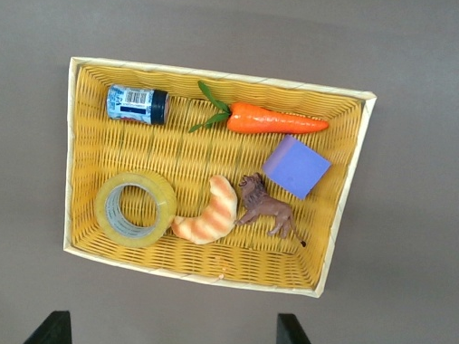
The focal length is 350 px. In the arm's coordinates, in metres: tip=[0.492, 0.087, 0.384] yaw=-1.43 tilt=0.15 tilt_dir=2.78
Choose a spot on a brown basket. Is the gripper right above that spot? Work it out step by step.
Brown basket: at (251, 260)
Going straight down, the gripper lands at: (208, 172)
Error right in the image ≈ 0.065 m
Error up in the image ≈ -0.133 m
Image right, in the arm's axes = (cos(yaw), sin(yaw)) = (cos(-1.43), sin(-1.43)) = (0.140, -0.990)
Image up, in the arm's axes = (-sin(yaw), cos(yaw)) = (0.990, 0.140)
Move = error right * image right + error up * image up = 0.065 * (0.140, -0.990) + (-0.133) * (0.990, 0.140) = (-0.123, -0.083) m
New position = tip + move = (0.492, 0.087) + (-0.123, -0.083) = (0.369, 0.004) m
Length of the move = sqrt((-0.123)^2 + (-0.083)^2) = 0.148 m
Lined up (within 0.02 m)? 0.148 >= 0.02, so no
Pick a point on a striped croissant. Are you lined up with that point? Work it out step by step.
Striped croissant: at (213, 224)
Going straight down, the gripper lands at: (208, 172)
Error right in the image ≈ 0.007 m
Error up in the image ≈ -0.072 m
Image right, in the arm's axes = (cos(yaw), sin(yaw)) = (cos(-1.43), sin(-1.43)) = (0.140, -0.990)
Image up, in the arm's axes = (-sin(yaw), cos(yaw)) = (0.990, 0.140)
Move = error right * image right + error up * image up = 0.007 * (0.140, -0.990) + (-0.072) * (0.990, 0.140) = (-0.070, -0.017) m
New position = tip + move = (0.492, 0.087) + (-0.070, -0.017) = (0.422, 0.070) m
Length of the move = sqrt((-0.070)^2 + (-0.017)^2) = 0.072 m
Lined up (within 0.02 m)? 0.072 >= 0.02, so no
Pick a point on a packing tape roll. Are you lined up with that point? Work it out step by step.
Packing tape roll: at (119, 228)
Going straight down, the gripper lands at: (208, 172)
Error right in the image ≈ -0.132 m
Error up in the image ≈ -0.077 m
Image right, in the arm's axes = (cos(yaw), sin(yaw)) = (cos(-1.43), sin(-1.43)) = (0.140, -0.990)
Image up, in the arm's axes = (-sin(yaw), cos(yaw)) = (0.990, 0.140)
Move = error right * image right + error up * image up = -0.132 * (0.140, -0.990) + (-0.077) * (0.990, 0.140) = (-0.095, 0.120) m
New position = tip + move = (0.492, 0.087) + (-0.095, 0.120) = (0.397, 0.207) m
Length of the move = sqrt((-0.095)^2 + 0.120^2) = 0.153 m
Lined up (within 0.02 m)? 0.153 >= 0.02, so no
